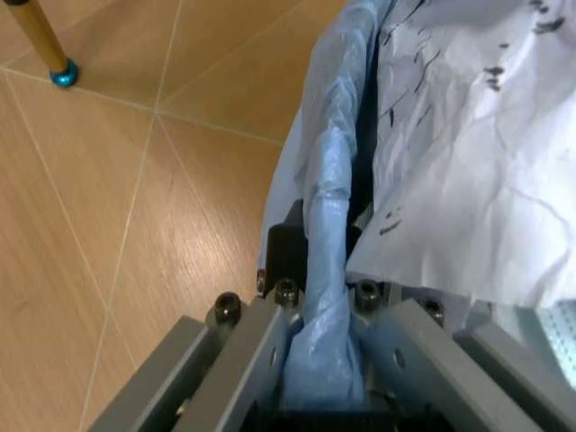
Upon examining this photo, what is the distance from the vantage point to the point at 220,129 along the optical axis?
1.264 ft

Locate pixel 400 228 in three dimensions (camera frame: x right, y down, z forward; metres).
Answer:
(0.040, 0.003, 0.102)

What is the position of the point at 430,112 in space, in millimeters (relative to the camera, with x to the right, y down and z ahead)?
(53, -29, 107)

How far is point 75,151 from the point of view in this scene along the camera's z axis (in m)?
0.363

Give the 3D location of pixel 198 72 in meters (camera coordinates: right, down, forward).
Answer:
(-0.118, -0.147, 0.394)

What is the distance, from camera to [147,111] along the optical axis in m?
0.380

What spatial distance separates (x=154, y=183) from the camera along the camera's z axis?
0.367 meters

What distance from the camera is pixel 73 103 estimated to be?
0.372m

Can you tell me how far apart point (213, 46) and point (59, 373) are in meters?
0.353

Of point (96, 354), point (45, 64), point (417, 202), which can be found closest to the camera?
point (417, 202)

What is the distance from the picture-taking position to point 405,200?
10.1cm

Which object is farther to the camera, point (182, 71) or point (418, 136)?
point (182, 71)

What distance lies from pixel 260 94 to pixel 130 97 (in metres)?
0.169

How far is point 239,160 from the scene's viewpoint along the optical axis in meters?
0.381

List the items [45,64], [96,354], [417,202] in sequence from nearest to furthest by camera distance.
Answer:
[417,202]
[96,354]
[45,64]

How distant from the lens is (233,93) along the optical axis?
0.394m

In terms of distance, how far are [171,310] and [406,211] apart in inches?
12.35

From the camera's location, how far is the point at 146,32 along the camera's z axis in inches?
15.60

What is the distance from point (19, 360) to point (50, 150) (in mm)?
185

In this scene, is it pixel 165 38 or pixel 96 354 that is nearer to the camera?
pixel 96 354

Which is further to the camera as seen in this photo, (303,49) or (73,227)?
(303,49)

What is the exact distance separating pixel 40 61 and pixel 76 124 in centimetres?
8.2

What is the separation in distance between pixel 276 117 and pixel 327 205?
0.307 metres
